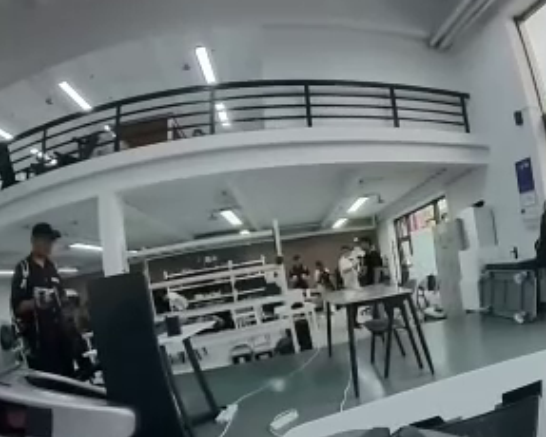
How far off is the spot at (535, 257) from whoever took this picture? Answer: approx. 94.7 inches
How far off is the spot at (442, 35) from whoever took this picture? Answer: approx. 162.3 inches
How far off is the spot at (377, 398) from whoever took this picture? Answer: approx. 65.0 inches
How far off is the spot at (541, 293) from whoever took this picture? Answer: approx. 90.2 inches
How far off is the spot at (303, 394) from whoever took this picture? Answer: approx. 81.5 inches
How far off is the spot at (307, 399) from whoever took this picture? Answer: approx. 76.6 inches
